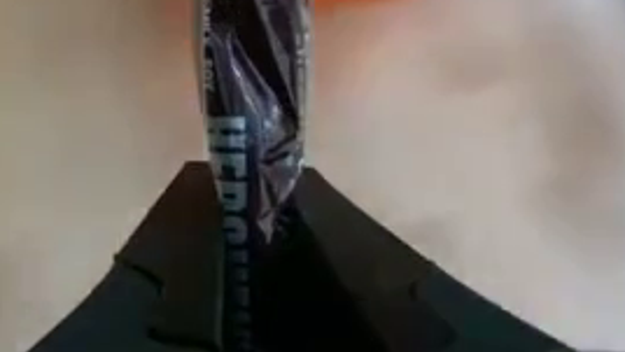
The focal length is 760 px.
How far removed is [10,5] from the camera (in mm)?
248

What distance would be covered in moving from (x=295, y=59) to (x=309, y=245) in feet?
0.066

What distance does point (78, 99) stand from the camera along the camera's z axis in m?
0.246

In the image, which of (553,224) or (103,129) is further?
(553,224)

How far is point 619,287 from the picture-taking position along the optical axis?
28.6cm

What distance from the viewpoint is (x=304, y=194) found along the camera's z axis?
0.319ft

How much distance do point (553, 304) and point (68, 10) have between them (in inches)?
7.66

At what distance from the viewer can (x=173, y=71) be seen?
0.260 meters

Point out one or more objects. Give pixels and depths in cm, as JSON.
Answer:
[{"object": "dark brown candy bar", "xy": [255, 52], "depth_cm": 8.1}]

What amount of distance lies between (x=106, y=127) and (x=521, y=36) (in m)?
0.168

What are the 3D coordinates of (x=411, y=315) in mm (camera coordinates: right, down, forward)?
(8, 12, 69)

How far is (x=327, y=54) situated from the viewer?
28.0 centimetres

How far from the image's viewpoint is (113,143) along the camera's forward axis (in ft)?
0.806

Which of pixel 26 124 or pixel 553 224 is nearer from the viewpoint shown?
pixel 26 124

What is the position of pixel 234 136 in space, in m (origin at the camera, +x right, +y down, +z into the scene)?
(-0.009, -0.004, 0.082)

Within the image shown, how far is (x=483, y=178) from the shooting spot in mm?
284

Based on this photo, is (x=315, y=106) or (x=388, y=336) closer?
(x=388, y=336)
